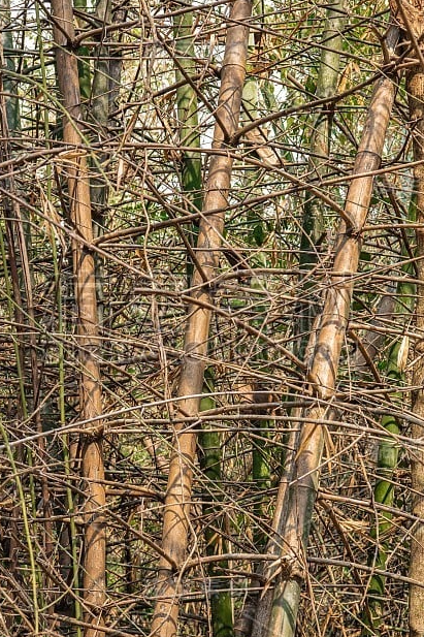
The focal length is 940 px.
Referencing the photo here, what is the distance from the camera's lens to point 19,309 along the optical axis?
2715mm

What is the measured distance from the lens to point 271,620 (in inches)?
108

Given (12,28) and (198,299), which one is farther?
(12,28)

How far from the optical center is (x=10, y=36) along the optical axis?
392 cm

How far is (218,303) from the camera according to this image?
10.9ft

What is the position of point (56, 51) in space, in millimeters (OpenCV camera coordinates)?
(-542, -930, 3268)

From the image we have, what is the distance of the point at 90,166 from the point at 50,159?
90 centimetres

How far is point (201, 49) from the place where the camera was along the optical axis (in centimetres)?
398

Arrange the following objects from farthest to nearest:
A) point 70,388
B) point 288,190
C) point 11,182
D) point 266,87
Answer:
point 266,87 → point 70,388 → point 288,190 → point 11,182

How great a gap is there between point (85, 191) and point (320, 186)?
0.79 m

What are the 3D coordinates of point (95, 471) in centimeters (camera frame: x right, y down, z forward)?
(-38, 50, 308)

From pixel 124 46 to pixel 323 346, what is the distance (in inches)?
51.1

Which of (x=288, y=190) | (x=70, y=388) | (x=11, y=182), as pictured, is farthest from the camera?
(x=70, y=388)

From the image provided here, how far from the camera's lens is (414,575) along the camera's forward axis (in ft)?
9.85

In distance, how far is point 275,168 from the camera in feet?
8.83

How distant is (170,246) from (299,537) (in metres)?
1.46

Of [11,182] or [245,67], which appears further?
[245,67]

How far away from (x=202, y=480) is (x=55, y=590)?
559 millimetres

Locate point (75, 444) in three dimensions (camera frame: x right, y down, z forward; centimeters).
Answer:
(-47, 44, 325)

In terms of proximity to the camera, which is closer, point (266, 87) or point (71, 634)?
point (71, 634)

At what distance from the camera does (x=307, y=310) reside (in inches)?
139

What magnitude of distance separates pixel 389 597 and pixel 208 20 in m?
2.23

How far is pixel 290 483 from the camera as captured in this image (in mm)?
2770
